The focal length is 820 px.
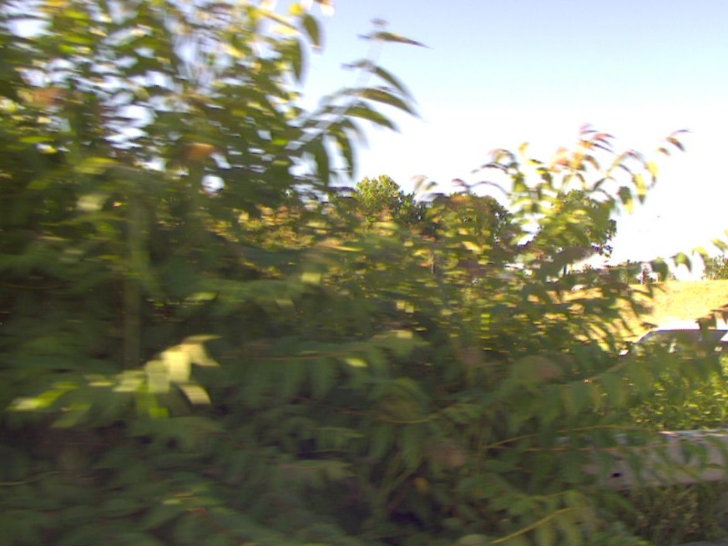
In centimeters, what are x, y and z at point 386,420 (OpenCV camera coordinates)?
(6, 36, 208)

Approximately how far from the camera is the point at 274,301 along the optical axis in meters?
1.77

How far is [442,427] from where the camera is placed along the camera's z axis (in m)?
2.09

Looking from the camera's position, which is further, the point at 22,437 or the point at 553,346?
the point at 553,346

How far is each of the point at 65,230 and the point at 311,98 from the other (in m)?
0.72

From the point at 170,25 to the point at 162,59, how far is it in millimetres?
84

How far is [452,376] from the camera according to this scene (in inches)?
85.5

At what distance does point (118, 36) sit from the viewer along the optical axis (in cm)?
197

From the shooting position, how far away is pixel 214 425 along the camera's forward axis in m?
1.57

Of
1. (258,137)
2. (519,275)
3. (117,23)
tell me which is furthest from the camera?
(519,275)

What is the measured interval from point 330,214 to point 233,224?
0.39 metres

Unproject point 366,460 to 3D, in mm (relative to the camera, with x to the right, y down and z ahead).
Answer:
(9, 523, 2349)

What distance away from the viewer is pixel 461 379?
7.86 feet

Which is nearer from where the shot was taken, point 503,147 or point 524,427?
point 524,427

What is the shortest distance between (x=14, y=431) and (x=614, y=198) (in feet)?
5.56

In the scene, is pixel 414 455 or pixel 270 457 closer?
pixel 270 457

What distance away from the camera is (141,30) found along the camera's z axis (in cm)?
230

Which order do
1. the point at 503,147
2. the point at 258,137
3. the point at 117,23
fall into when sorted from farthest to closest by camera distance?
the point at 503,147 > the point at 117,23 > the point at 258,137

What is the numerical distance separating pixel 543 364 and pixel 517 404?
160 mm

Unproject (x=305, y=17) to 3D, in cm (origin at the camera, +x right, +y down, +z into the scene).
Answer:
(-12, -50, 175)

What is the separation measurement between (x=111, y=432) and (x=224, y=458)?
280 millimetres

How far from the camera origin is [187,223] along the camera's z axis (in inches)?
73.2

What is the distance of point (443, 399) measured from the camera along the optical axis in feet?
6.58
